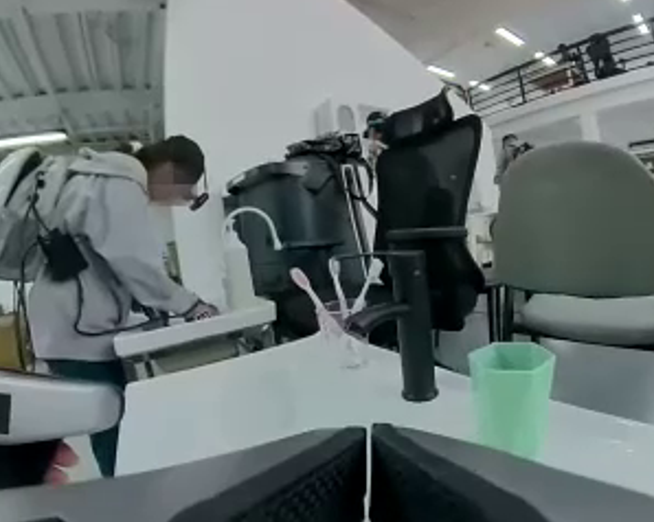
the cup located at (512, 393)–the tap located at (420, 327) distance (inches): 6.0
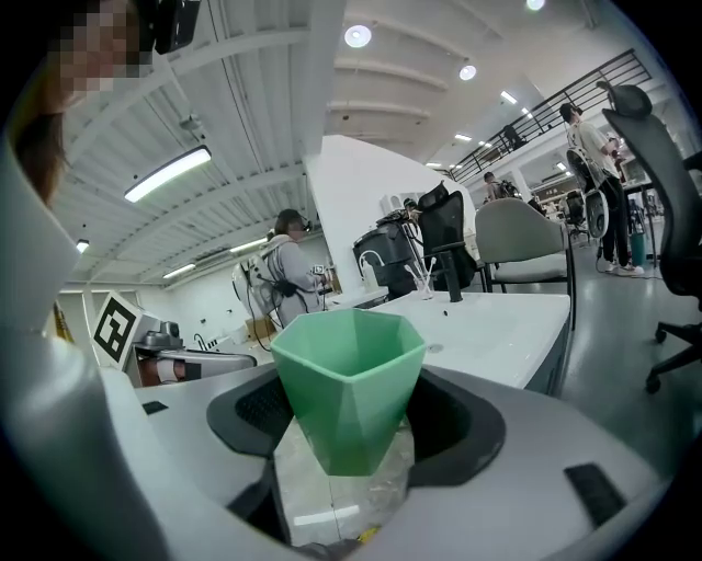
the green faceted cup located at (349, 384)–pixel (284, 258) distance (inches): 41.2
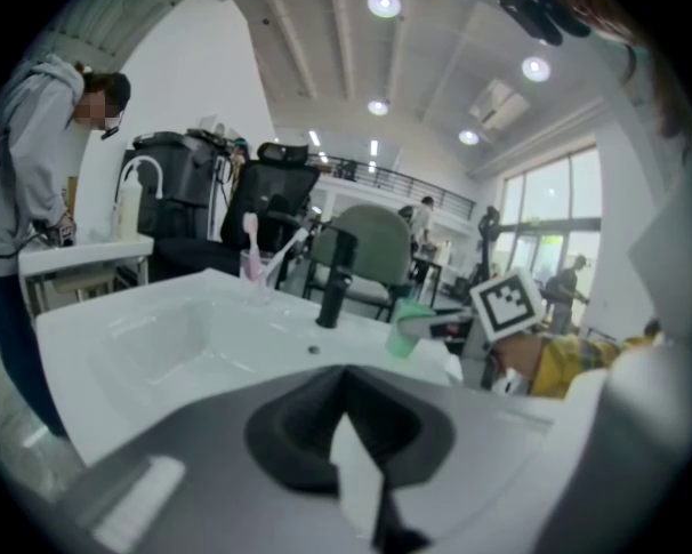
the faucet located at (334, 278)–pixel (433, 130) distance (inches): 270.3
